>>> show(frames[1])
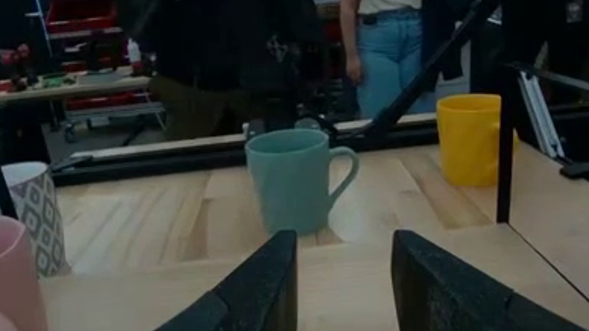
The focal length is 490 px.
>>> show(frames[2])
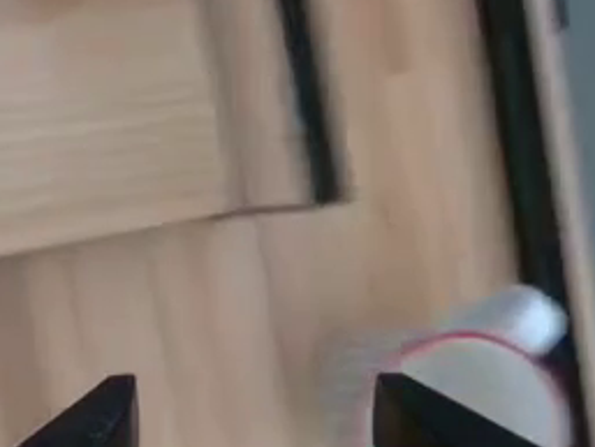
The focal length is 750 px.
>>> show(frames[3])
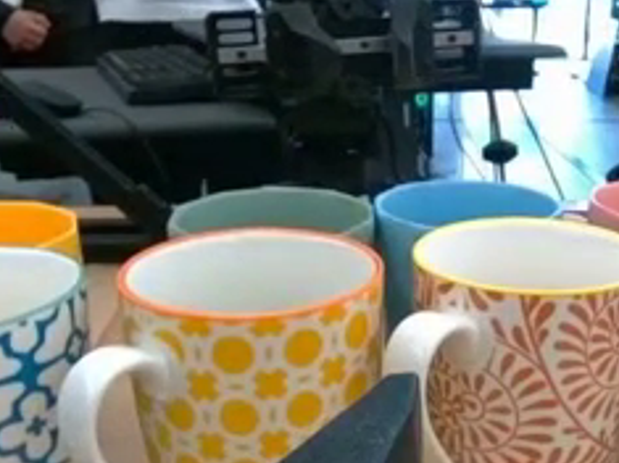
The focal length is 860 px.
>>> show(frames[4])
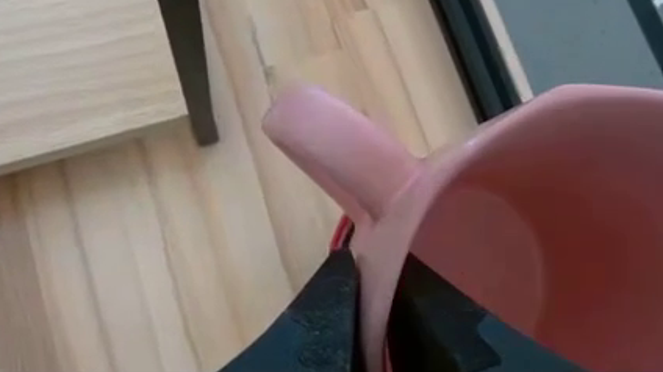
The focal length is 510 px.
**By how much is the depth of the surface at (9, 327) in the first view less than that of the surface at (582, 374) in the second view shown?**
17cm

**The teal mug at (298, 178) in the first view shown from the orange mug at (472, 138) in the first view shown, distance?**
25cm

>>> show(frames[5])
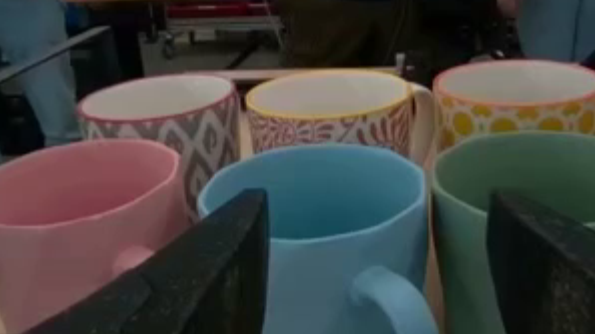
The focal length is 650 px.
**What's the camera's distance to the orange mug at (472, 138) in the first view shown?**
61cm

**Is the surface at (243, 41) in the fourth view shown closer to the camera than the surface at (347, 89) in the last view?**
Yep

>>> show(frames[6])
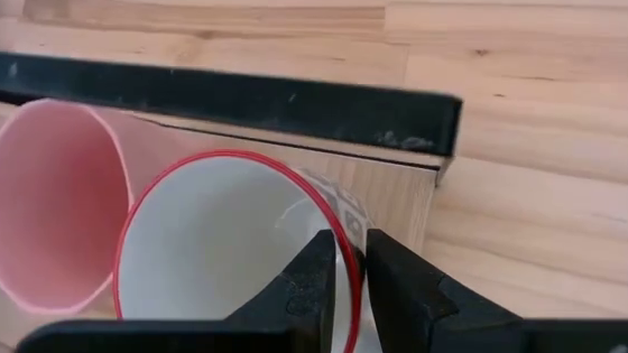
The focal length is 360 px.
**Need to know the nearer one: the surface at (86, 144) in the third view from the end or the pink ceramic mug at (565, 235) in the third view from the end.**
The pink ceramic mug at (565, 235) in the third view from the end

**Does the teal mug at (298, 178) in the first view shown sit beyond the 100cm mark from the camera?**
Nope

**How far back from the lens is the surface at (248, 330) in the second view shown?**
38cm

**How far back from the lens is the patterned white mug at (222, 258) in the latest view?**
15cm

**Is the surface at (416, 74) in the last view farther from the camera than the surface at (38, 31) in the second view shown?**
Nope

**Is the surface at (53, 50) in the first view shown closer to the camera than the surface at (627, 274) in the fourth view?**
Nope

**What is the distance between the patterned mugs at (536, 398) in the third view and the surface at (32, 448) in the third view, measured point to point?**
16cm

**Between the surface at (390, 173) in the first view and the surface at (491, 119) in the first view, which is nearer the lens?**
The surface at (491, 119) in the first view

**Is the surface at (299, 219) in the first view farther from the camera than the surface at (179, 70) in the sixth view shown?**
Yep

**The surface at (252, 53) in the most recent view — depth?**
29cm

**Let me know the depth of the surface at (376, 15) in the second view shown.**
40cm

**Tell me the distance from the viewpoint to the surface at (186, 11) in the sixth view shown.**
31cm

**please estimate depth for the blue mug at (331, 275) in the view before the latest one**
22cm

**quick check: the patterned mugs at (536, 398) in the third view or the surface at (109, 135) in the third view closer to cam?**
The patterned mugs at (536, 398) in the third view

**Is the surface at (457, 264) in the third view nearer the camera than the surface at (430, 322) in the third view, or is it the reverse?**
The surface at (430, 322) in the third view

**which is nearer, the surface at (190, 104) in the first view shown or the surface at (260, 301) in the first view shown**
The surface at (260, 301) in the first view shown

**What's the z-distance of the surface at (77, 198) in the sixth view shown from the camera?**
18cm

